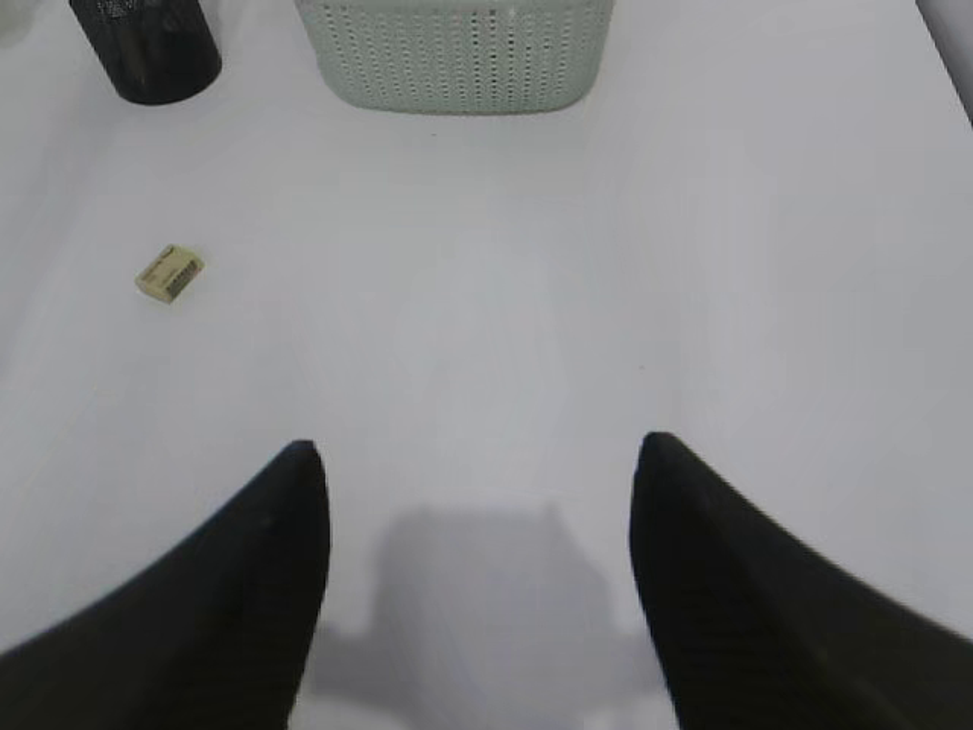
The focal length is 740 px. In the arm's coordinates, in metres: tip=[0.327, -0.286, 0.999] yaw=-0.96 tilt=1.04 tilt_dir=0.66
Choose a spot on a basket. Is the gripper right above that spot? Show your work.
Basket: pixel (458, 52)
Going straight down, the gripper lands at: (525, 716)
Offset right in the picture ≈ -0.023 m
Offset up in the picture ≈ 0.373 m
Picture right, in the arm's axes = (cos(yaw), sin(yaw)) = (cos(-0.96), sin(-0.96)) = (0.574, -0.819)
Picture up, in the arm's axes = (-sin(yaw), cos(yaw)) = (0.819, 0.574)
Move = offset right · picture right + offset up · picture up = -0.023 · (0.574, -0.819) + 0.373 · (0.819, 0.574) = (0.292, 0.233) m
Goal = tip + move = (0.327, -0.286) + (0.292, 0.233) = (0.619, -0.053) m
Distance to move = √(0.292² + 0.233²) = 0.374 m
Lined up (within 0.02 m)? 0.374 ≥ 0.02, so no
